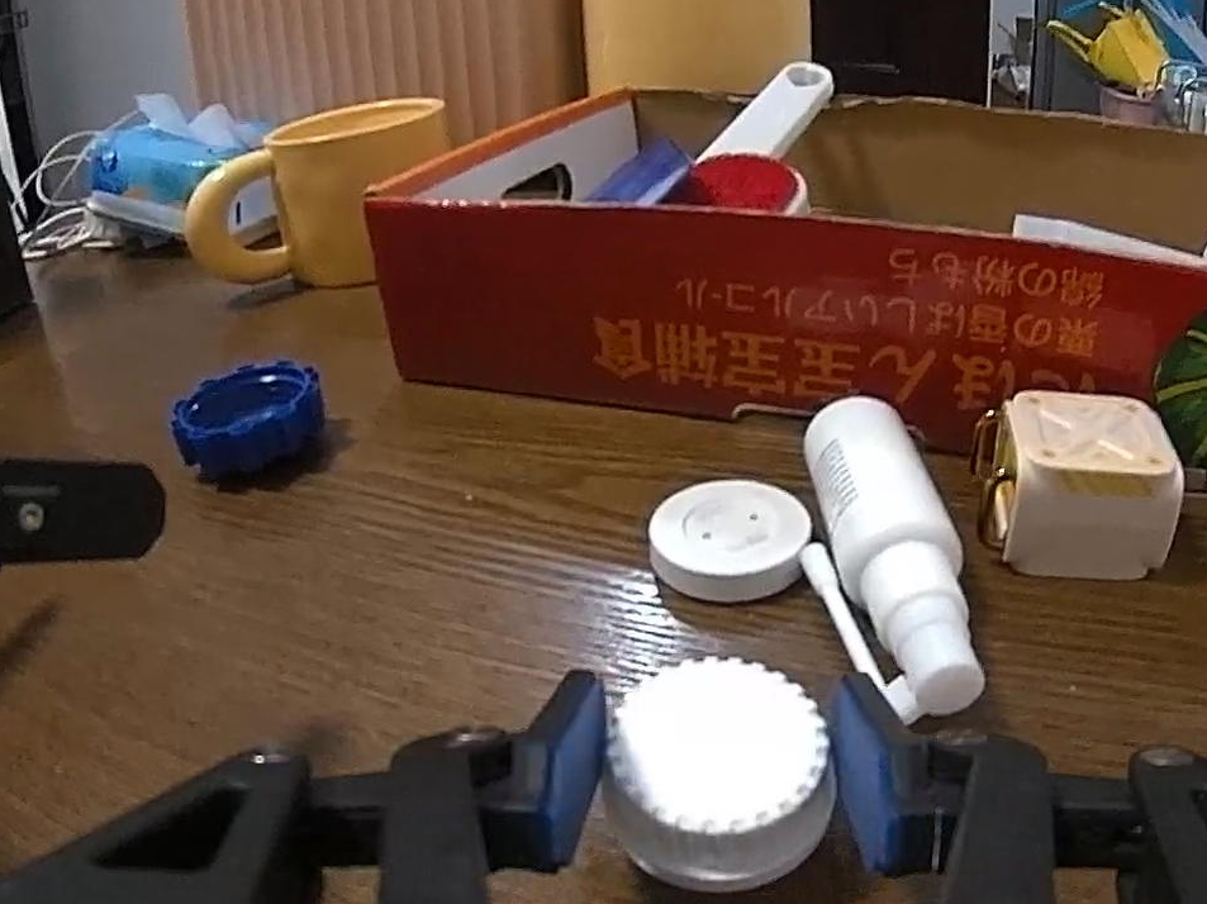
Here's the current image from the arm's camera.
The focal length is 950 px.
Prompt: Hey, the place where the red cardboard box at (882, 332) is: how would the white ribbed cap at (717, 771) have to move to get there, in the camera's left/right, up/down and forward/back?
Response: 5 cm right, 8 cm up, 13 cm forward

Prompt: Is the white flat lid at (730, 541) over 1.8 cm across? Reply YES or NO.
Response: YES

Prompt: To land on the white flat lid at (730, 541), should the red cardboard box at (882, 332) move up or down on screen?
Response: down

